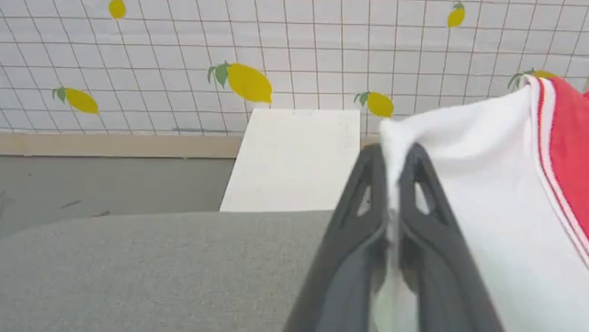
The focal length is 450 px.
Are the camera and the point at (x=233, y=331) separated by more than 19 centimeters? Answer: yes
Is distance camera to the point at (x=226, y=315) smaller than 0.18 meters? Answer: no
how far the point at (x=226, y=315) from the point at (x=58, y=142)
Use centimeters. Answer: 84.1 centimeters
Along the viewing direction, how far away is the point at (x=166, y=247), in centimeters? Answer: 42.6 centimeters
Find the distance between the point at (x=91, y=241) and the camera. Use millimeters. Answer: 446 millimeters
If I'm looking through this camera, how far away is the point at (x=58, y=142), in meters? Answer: 1.054 meters
